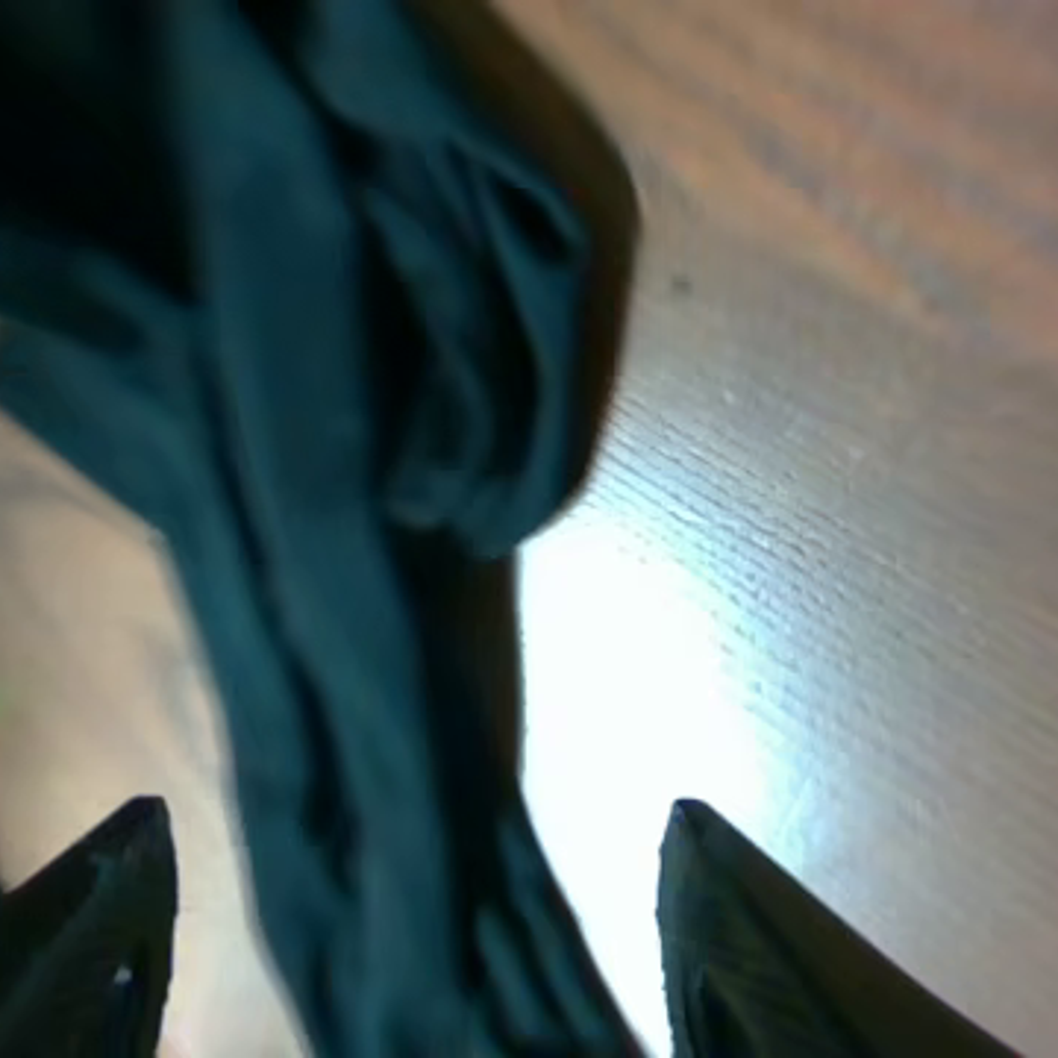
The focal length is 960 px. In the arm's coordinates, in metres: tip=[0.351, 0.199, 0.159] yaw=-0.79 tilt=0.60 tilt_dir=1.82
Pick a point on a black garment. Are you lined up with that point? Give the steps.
Black garment: pixel (207, 180)
Spot straight below the gripper: (761, 585)
Gap right in the image: about -0.155 m
Gap up in the image: about 0.110 m
Image right, in the arm's axes = (cos(yaw), sin(yaw)) = (cos(-0.79), sin(-0.79)) = (0.704, -0.710)
Image up, in the arm's axes = (-sin(yaw), cos(yaw)) = (0.710, 0.704)
Move = gap right * image right + gap up * image up = -0.155 * (0.704, -0.710) + 0.110 * (0.710, 0.704) = (-0.031, 0.187) m
New position = tip + move = (0.351, 0.199) + (-0.031, 0.187) = (0.320, 0.386) m
Distance to move = sqrt((-0.031)^2 + 0.187^2) = 0.190 m
Lined up (within 0.02 m)? 0.190 >= 0.02, so no
